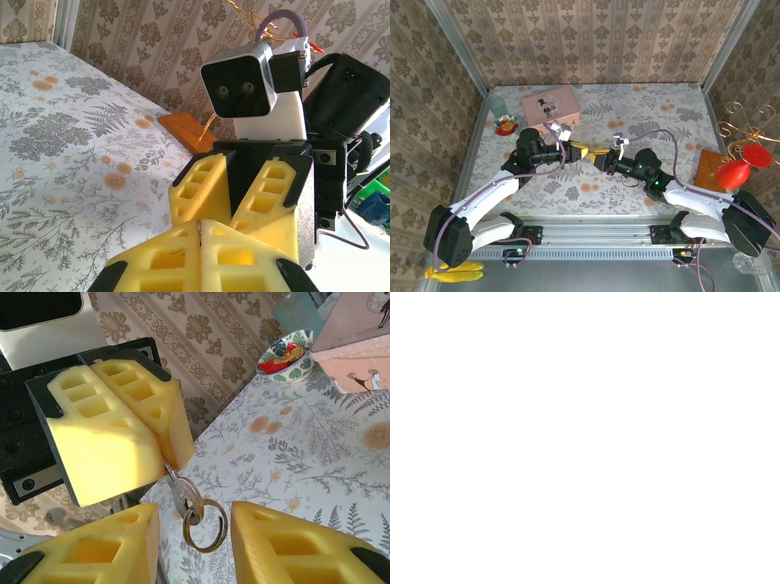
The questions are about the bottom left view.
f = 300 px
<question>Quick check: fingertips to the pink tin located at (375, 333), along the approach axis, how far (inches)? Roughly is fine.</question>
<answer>It's 11 in.</answer>
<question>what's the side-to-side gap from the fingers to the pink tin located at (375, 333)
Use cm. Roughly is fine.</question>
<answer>For the pink tin located at (375, 333): 22 cm right.</answer>
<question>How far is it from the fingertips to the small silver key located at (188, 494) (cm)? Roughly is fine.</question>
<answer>Estimated at 1 cm.</answer>
